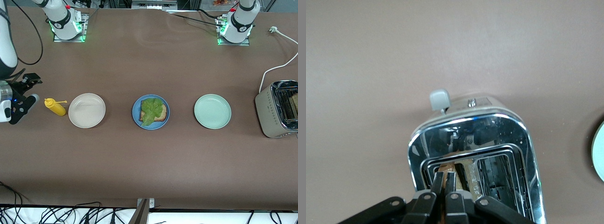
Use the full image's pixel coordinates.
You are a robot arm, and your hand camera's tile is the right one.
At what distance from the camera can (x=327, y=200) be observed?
0.455 m

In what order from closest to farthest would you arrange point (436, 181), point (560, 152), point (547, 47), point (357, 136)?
point (436, 181)
point (547, 47)
point (560, 152)
point (357, 136)

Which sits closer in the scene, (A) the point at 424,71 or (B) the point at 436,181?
(B) the point at 436,181

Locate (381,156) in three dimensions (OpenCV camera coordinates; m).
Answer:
(-0.175, 0.098, 0.419)

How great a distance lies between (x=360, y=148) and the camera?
419 mm

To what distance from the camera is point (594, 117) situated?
1.202ft

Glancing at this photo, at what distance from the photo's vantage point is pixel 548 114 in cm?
37.3

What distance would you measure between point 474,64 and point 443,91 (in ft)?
0.478

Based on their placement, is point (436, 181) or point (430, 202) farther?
point (436, 181)

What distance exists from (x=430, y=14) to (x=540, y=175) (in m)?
0.411

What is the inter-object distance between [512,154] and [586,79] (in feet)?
0.886

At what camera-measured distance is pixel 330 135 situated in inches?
16.49

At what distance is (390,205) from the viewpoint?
0.347ft

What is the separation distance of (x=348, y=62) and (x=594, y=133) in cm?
54.0

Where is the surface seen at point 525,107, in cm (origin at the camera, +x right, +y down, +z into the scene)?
(14.3, -1.3, 37.4)

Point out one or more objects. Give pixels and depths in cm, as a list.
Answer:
- slice (449, 166): 20.7 cm

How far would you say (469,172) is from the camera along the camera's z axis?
0.691 feet

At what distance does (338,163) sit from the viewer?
1.417 feet
